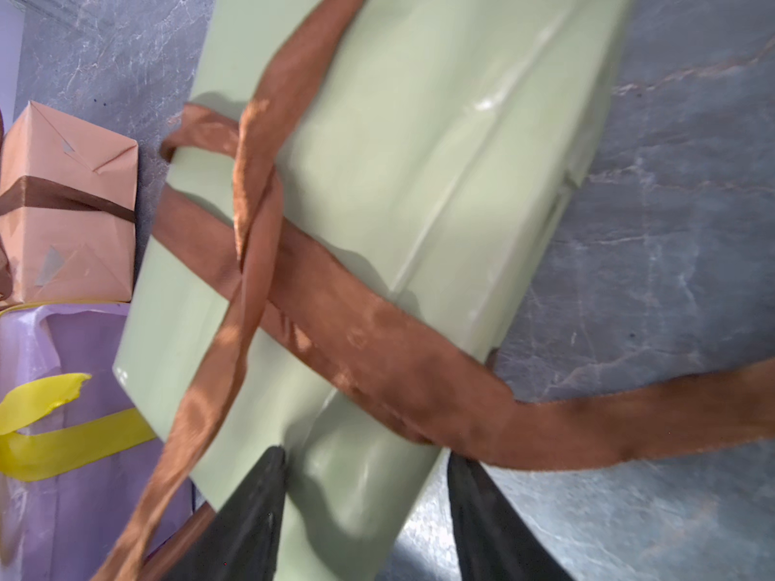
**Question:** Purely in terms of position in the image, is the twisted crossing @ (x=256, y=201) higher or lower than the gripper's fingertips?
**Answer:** higher

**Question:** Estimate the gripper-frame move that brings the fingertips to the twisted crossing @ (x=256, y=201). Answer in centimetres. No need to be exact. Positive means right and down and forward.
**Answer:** -3, -7, 2

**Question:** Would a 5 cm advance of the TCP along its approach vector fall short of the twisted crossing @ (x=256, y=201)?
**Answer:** no

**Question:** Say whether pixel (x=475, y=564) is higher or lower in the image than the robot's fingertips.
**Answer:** lower

